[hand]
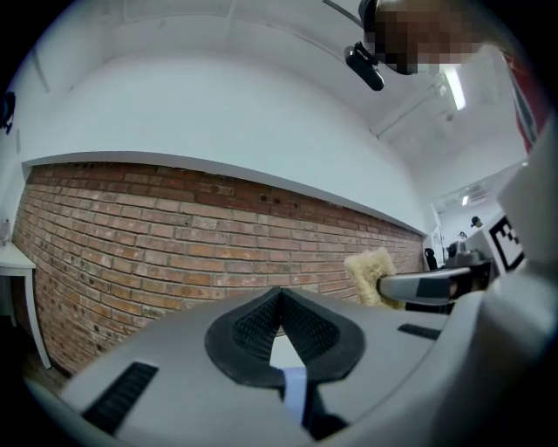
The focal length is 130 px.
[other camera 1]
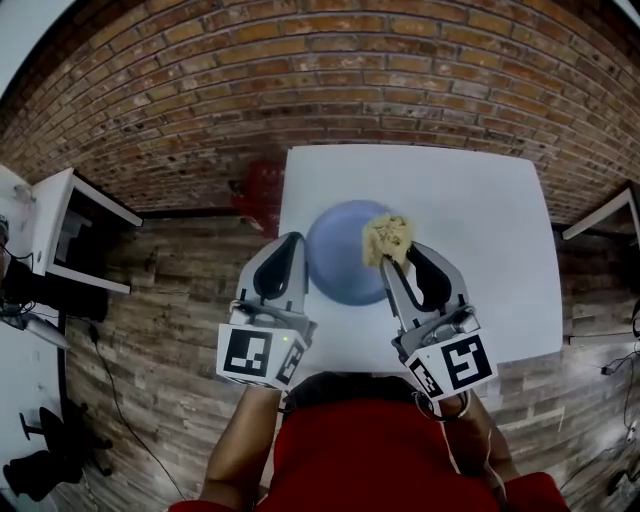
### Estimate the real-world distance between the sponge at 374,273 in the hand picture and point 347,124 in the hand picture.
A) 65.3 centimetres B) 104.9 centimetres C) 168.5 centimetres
C)

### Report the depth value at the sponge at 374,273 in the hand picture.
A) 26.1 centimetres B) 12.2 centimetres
B)

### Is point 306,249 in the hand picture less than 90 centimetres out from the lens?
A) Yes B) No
A)

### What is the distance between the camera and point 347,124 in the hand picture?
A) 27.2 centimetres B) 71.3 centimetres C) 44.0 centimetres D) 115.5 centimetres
D)

